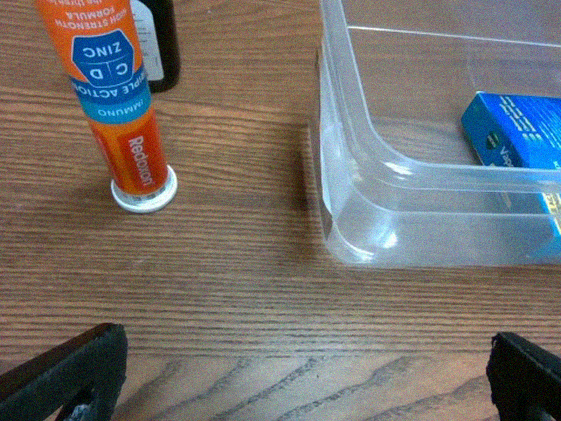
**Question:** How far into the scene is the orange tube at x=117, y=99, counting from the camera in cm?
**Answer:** 14.8 cm

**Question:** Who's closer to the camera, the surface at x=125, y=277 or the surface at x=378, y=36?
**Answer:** the surface at x=125, y=277

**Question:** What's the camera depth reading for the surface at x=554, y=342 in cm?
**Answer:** 19.5 cm

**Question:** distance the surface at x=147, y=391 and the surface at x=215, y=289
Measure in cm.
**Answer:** 5.3 cm

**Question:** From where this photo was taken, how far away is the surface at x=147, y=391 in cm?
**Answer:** 16.7 cm

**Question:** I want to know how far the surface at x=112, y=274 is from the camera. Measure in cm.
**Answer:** 19.2 cm

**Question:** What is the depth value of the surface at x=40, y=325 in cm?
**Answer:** 17.7 cm

